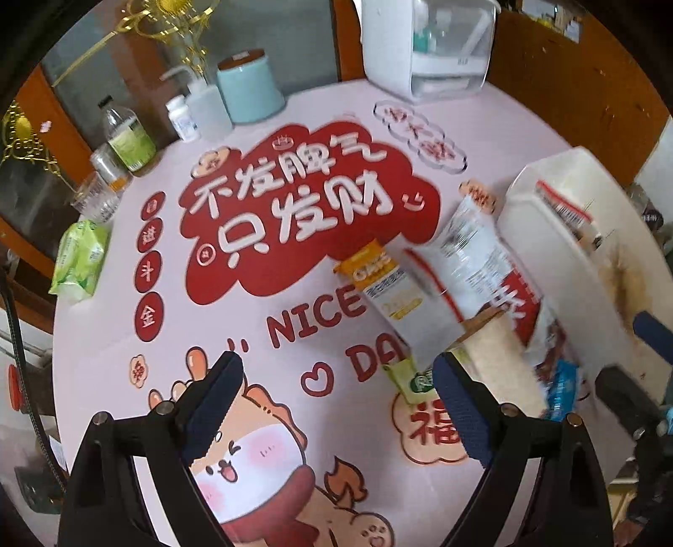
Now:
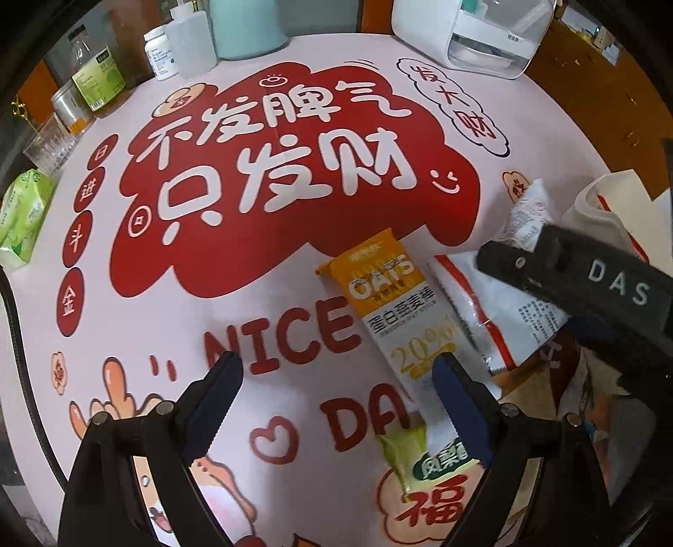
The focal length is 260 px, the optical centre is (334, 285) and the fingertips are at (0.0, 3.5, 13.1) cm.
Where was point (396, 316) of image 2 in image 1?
[385, 288]
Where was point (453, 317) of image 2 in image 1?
[420, 287]
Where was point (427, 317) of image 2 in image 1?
[403, 287]
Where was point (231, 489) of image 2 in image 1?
[288, 424]
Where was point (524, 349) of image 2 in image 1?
[473, 307]
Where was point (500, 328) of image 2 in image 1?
[454, 294]
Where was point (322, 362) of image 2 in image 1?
[344, 324]
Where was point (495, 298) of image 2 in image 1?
[448, 275]
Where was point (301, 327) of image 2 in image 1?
[328, 305]
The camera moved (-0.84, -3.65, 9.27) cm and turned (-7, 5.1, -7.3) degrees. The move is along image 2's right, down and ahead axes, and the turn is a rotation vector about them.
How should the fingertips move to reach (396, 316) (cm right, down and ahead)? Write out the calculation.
Same point in image 1: (385, 288)
Lens distortion: small
With the camera's turn undone = (385, 288) rotated by (7, -5.1, 7.3) degrees = (363, 261)
Disparity in y = 261 - 316 = -55 px
Pixels from centre = 261 - 285 = -24 px
Depth = (focal length * move down - pixels from centre * move ahead) / disparity = (260 * (-3.65) - (-24) * 9.27) / (-55) = (-949 - (-222.48)) / (-55) = -726.52 / (-55) = 13.2 cm
Right of the camera = (x - centre x) * depth / focal length = (396 - 334) * 13.2 / 260 = 3.1 cm
Down from the camera = (y - centre y) * depth / focal length = (316 - 285) * 13.2 / 260 = 1.6 cm
Offset = (right, down, depth) - fingertips = (3.1, 1.6, 13.2) - (0.0, 3.5, 13.1) = (3.1, -1.9, 0.1) cm
If I closed now, would that point be between the fingertips? maybe
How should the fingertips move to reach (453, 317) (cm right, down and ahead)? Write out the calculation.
Same point in image 1: (420, 287)
Lens distortion: too large to triangulate
Estimated depth: about 12.4 cm
Right of the camera: about 6.2 cm
Down from the camera: about 1.7 cm
Offset = (right, down, depth) - fingertips = (6.2, 1.7, 12.4) - (0.0, 3.5, 13.1) = (6.2, -1.8, -0.7) cm
If I closed now, would that point be between the fingertips? no
